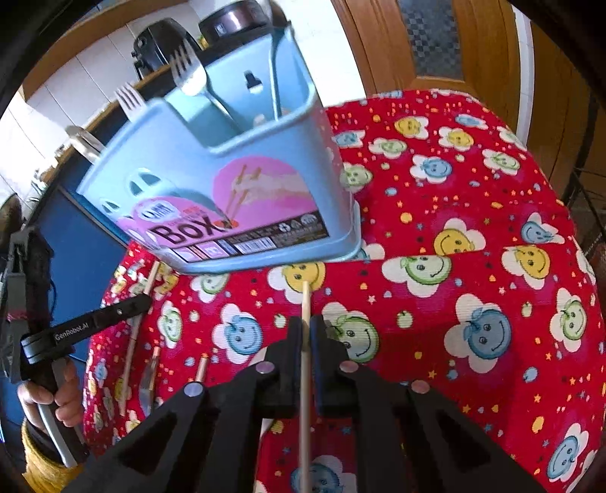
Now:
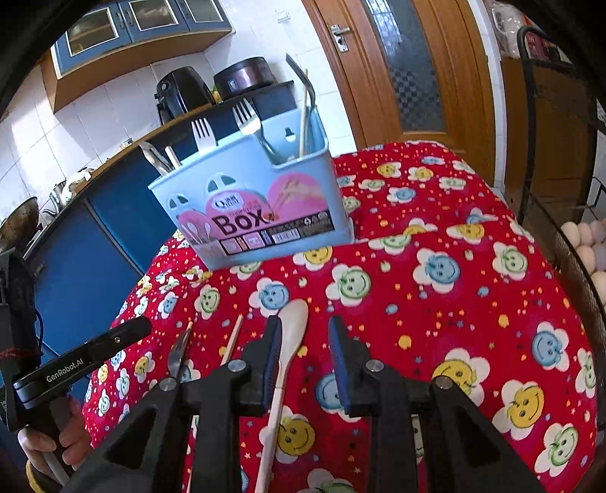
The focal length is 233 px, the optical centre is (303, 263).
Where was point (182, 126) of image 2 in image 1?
[157, 83]
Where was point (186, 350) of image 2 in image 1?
[156, 384]
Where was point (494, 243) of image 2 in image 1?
[559, 289]
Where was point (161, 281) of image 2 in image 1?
[133, 277]
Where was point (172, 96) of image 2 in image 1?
[151, 51]
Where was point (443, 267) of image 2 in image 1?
[490, 329]
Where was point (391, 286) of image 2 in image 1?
[408, 354]
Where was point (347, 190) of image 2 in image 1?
[353, 154]
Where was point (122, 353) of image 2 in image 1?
[104, 368]
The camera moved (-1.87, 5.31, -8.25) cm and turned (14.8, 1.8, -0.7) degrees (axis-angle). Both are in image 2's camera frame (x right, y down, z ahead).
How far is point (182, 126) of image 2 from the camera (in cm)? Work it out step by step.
Match in image 1: (157, 83)
Lens distortion: too large to triangulate
Depth ≈ 61.4 cm
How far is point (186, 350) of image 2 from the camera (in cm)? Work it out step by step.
Match in image 1: (156, 384)
Lens distortion: too large to triangulate
Depth ≈ 19.9 cm
